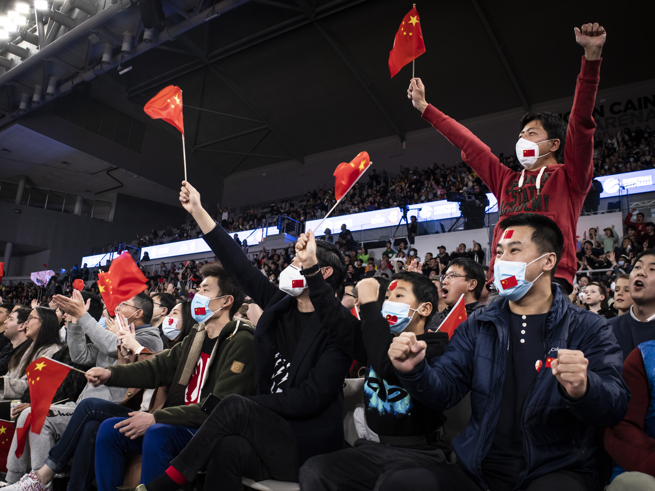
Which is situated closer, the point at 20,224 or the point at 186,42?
the point at 186,42

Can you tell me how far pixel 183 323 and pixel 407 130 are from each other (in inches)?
689

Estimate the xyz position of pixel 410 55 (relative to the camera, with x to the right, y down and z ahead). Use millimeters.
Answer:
(590, -1359, 3651)

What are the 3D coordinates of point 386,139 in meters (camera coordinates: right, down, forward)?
(2.34, -4.20, 20.29)

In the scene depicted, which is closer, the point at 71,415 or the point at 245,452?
the point at 245,452

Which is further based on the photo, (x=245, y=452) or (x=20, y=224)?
(x=20, y=224)

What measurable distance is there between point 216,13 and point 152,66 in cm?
637

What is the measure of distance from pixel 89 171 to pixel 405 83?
1354 centimetres

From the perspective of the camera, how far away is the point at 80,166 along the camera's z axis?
68.4 ft

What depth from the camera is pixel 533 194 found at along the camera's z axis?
2.29 meters

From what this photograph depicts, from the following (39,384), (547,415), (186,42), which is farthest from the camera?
(186,42)

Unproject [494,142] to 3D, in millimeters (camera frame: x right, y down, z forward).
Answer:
(5814, -3596, 17887)

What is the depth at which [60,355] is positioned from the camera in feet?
12.5

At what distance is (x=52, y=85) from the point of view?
51.2ft

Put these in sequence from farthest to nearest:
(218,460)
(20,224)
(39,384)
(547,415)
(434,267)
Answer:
1. (20,224)
2. (434,267)
3. (39,384)
4. (218,460)
5. (547,415)

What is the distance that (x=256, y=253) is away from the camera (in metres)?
17.2

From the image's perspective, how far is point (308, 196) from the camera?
21181 mm

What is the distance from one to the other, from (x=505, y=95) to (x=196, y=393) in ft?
54.7

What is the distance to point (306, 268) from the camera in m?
2.10

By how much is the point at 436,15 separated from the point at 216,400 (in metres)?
14.7

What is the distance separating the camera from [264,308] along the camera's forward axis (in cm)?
259

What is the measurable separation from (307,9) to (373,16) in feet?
6.32

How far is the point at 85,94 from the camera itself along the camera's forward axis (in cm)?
1843
